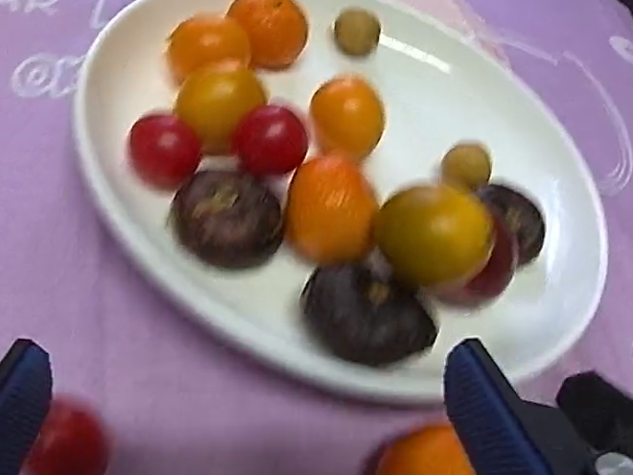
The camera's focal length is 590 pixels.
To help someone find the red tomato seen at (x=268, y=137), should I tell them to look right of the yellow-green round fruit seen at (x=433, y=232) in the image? No
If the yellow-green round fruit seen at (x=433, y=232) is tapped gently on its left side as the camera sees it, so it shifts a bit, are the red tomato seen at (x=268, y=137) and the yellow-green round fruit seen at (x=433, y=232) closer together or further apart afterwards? Further apart
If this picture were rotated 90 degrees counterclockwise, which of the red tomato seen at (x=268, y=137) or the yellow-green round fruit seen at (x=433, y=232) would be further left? The red tomato
